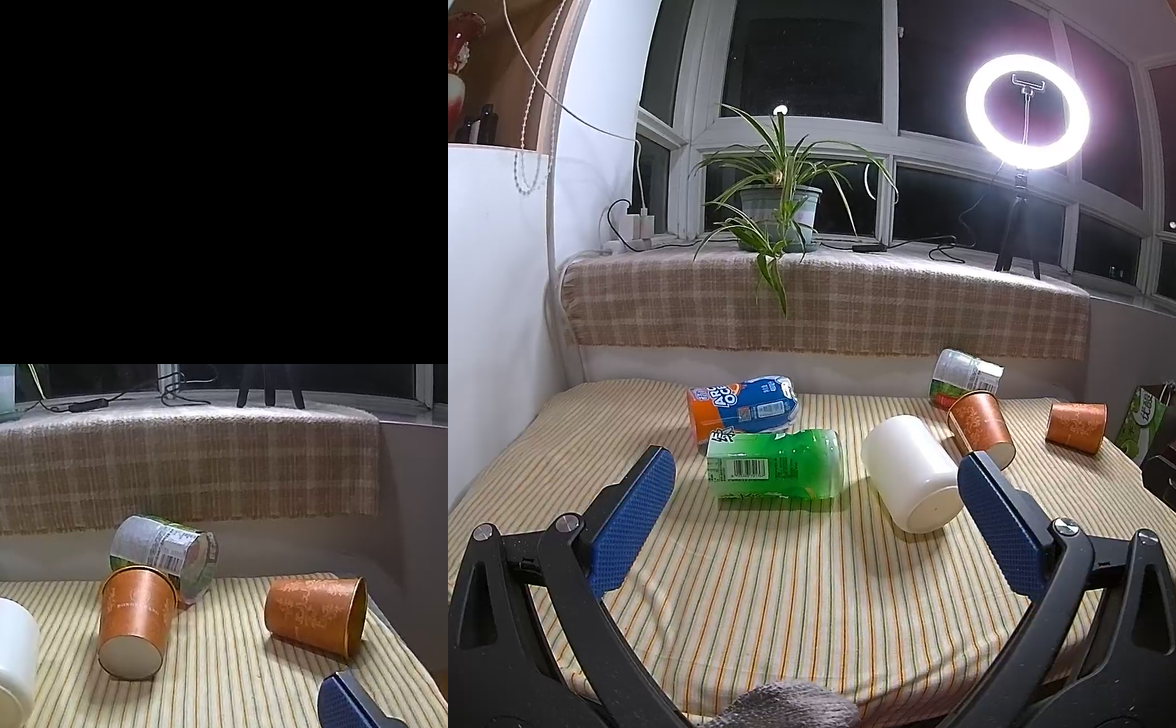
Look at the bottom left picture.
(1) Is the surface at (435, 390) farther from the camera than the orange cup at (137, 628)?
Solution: yep
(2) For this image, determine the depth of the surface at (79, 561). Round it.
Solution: 51 centimetres from the camera.
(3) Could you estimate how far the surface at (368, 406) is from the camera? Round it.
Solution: 130 centimetres, roughly.
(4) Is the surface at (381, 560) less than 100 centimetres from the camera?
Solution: yep
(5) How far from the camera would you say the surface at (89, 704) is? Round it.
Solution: Roughly 30 centimetres from the viewpoint.
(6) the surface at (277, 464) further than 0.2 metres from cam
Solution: yep
